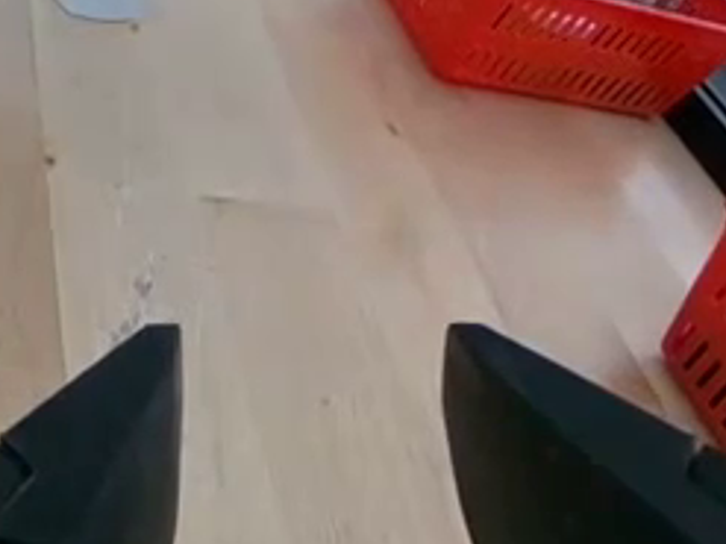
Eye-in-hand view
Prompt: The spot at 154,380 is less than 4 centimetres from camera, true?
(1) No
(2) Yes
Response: 1

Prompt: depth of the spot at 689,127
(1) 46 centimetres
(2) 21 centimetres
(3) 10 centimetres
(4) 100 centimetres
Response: 1

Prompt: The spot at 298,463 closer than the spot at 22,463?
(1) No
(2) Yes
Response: 1

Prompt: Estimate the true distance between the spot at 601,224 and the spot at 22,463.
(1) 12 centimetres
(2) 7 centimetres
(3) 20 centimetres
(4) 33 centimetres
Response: 4

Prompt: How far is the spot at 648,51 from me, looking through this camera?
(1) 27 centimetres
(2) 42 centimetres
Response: 2

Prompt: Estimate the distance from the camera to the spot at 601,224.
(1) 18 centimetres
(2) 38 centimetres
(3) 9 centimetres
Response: 2

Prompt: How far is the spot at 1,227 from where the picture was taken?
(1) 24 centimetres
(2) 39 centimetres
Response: 1

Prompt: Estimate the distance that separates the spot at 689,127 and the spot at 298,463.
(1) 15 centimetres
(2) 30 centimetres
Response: 2

